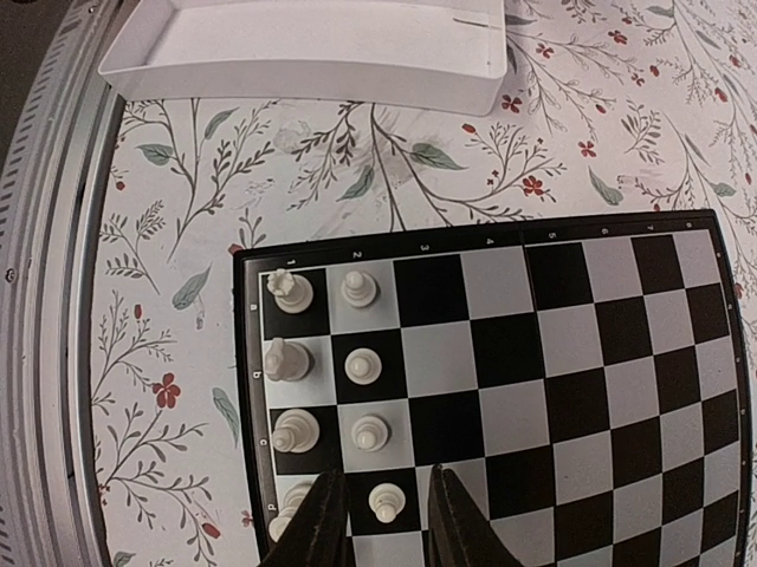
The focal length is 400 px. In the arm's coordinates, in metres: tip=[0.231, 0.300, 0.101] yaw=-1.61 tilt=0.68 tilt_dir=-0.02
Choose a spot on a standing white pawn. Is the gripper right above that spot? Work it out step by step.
Standing white pawn: at (385, 504)
Where the gripper would land: (388, 441)
Offset right in the picture ≈ -0.002 m
Offset up in the picture ≈ -0.024 m
Picture right, in the arm's axes = (cos(yaw), sin(yaw)) = (cos(-1.61), sin(-1.61)) = (-0.039, -0.999)
Picture up, in the arm's axes = (-sin(yaw), cos(yaw)) = (0.999, -0.039)
Move = offset right · picture right + offset up · picture up = -0.002 · (-0.039, -0.999) + (-0.024) · (0.999, -0.039) = (-0.024, 0.003) m
Goal = tip + move = (0.231, 0.300) + (-0.024, 0.003) = (0.207, 0.303) m
Length of the move = √((-0.024)² + 0.003²) = 0.024 m
Lined up (within 0.02 m)? 0.024 ≥ 0.02, so no
